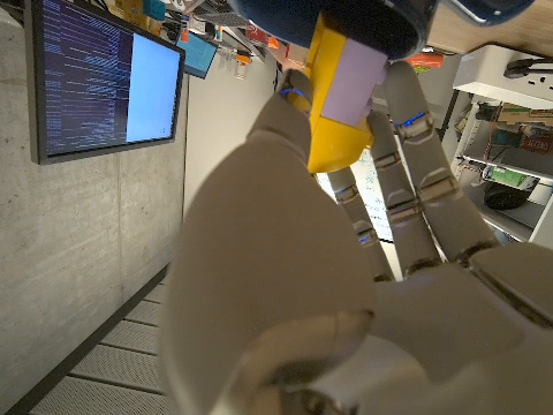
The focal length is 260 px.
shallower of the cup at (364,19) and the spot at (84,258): The cup at (364,19).
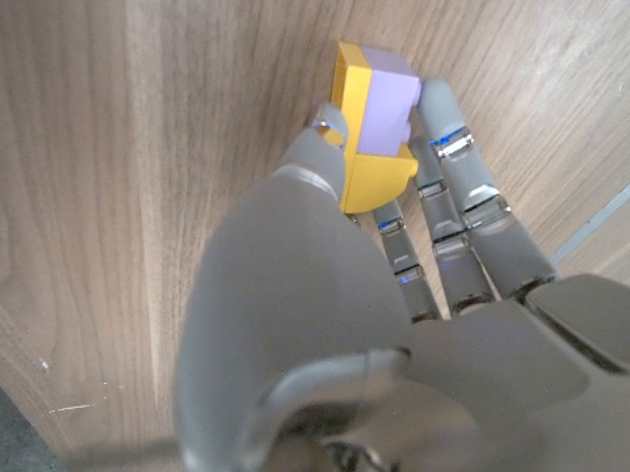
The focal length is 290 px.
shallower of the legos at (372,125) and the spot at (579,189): The legos at (372,125).
